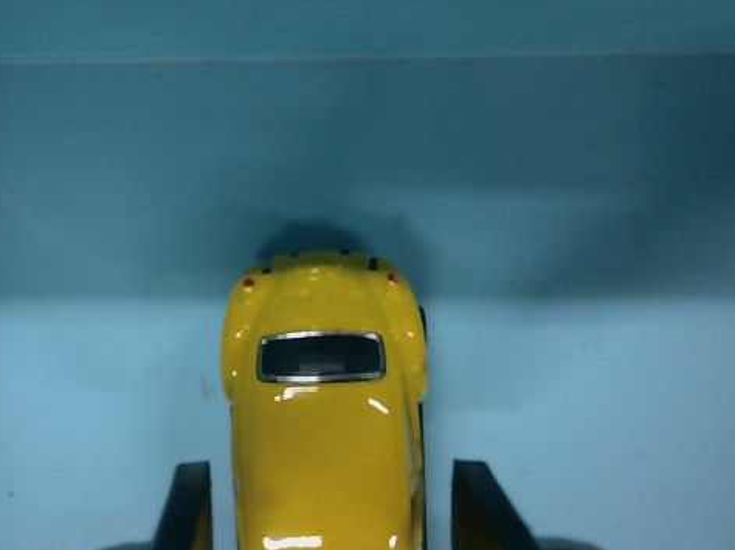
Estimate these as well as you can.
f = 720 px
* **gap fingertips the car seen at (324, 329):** 1.6 in.
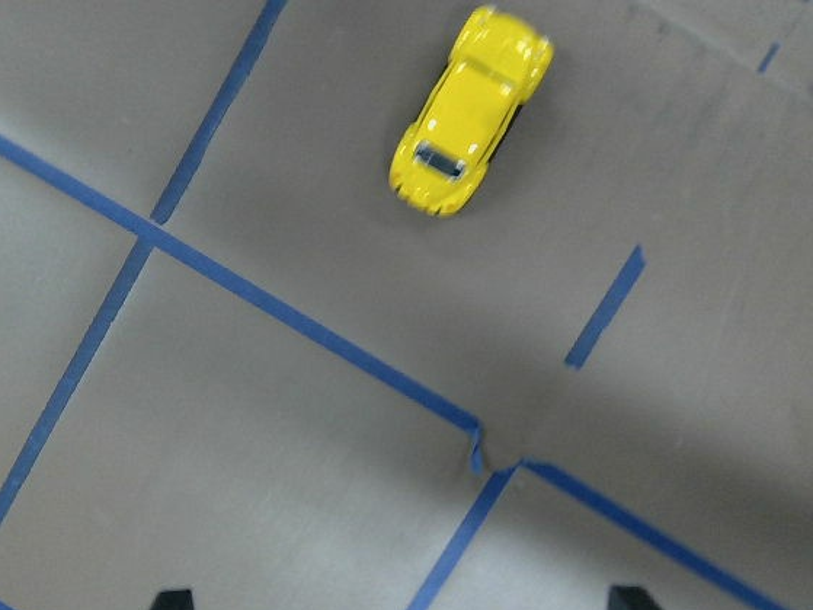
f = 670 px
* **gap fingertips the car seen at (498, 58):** 11.2 in.
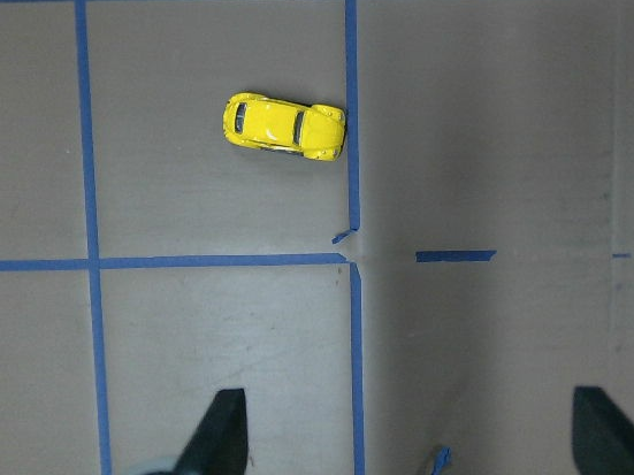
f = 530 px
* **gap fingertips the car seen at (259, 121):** 13.2 in.
